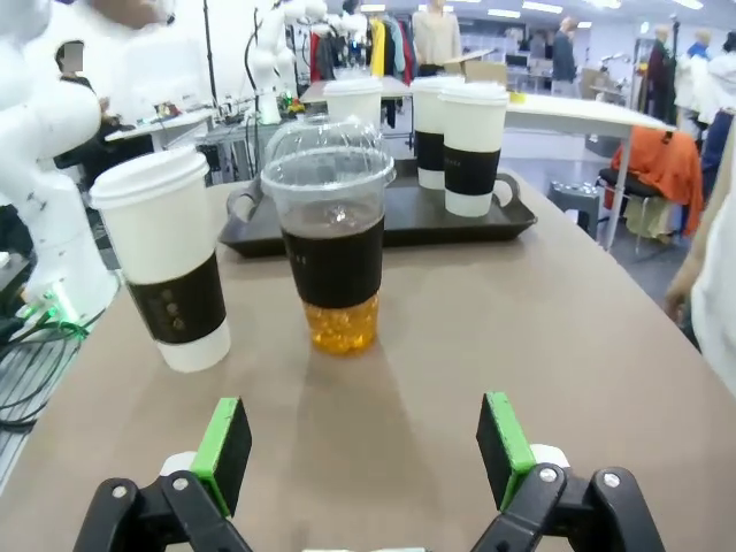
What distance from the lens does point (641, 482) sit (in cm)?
20.5

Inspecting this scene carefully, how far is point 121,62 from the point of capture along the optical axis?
1.789 m

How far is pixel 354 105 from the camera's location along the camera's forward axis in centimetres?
55.4

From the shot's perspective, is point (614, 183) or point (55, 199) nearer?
point (55, 199)

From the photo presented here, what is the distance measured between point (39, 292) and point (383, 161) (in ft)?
2.193

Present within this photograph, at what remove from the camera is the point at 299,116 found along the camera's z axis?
83.23 inches

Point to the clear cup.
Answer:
(332, 247)

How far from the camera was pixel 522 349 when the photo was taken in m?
0.326

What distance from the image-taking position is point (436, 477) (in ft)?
0.762

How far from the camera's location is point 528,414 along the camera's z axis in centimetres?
26.8

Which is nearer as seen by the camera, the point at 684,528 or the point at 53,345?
the point at 684,528

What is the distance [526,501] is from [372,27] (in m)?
4.065

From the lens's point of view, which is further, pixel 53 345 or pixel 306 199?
pixel 53 345

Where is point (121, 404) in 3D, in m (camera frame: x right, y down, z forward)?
(-0.199, 0.094, 0.285)

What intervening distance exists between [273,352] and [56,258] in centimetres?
49.6

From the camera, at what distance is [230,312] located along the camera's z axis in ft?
1.278

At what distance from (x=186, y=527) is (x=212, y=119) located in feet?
8.170

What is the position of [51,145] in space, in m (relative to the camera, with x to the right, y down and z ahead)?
(-0.496, -0.222, 0.488)
